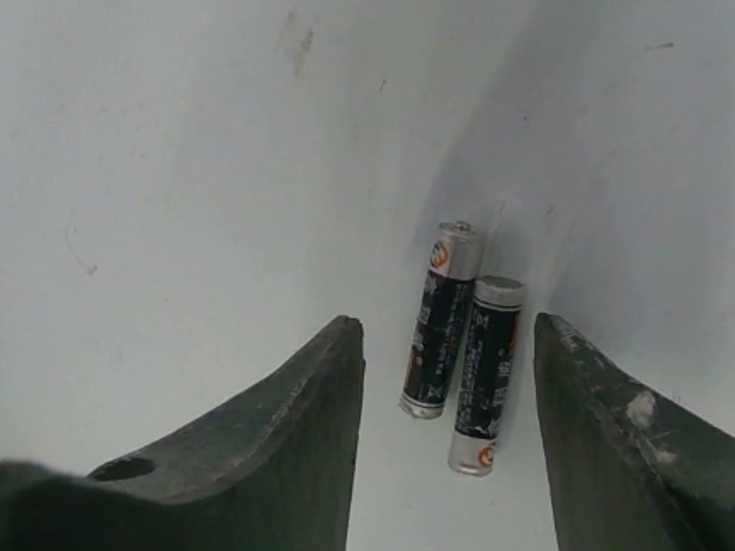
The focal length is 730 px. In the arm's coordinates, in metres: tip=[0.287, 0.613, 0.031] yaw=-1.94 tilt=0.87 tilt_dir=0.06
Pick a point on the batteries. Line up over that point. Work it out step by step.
Batteries: pixel (490, 361)
Where the gripper would land: (450, 331)
Gap right in the picture ≈ 0.008 m
Gap up in the picture ≈ -0.005 m
Picture right, in the arm's axes = (cos(yaw), sin(yaw)) = (cos(-1.94), sin(-1.94)) = (-0.361, -0.933)
Picture up, in the arm's axes = (-sin(yaw), cos(yaw)) = (0.933, -0.361)
Move = gap right × picture right + gap up × picture up = 0.008 × (-0.361, -0.933) + (-0.005) × (0.933, -0.361) = (-0.008, -0.006) m
Goal = tip + move = (0.287, 0.613) + (-0.008, -0.006) = (0.279, 0.607) m
Length of the move = √((-0.008)² + (-0.006)²) = 0.010 m
Lined up to begin with (within 0.02 m)? 0.010 < 0.02, so yes
